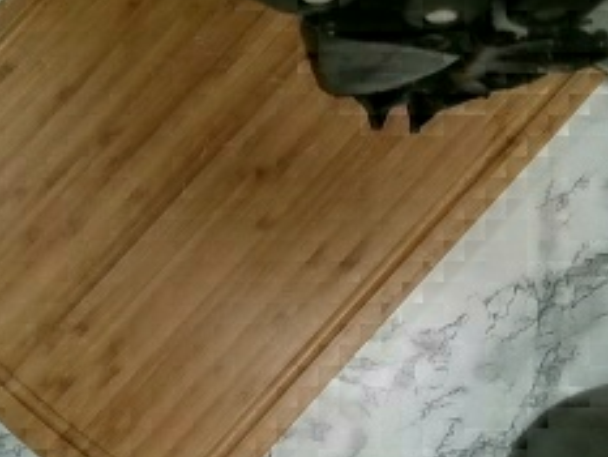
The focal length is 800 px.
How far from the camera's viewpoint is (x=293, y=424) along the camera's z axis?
468 mm

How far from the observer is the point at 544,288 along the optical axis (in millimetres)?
473

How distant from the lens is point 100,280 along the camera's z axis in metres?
0.462

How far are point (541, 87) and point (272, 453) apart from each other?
0.855 ft

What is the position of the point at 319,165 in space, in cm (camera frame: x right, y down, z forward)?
(0.9, -3.6, 46.6)

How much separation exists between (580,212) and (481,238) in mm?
58

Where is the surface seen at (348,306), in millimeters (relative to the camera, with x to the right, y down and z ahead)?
(25, 44, 457)

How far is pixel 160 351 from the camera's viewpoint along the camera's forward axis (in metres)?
0.456

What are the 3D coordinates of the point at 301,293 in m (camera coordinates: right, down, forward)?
(-0.001, 0.037, 0.458)

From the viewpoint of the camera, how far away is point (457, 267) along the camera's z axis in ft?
1.563

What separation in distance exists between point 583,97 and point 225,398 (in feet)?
0.868

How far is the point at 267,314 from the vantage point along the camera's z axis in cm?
45.7

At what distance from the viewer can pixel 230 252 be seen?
0.462 metres

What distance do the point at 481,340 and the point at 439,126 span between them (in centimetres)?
12.5

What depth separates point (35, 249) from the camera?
46.7 cm

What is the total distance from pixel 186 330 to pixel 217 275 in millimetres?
36

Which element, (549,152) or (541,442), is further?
(549,152)

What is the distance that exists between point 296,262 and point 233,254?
0.119 ft

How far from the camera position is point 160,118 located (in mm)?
474
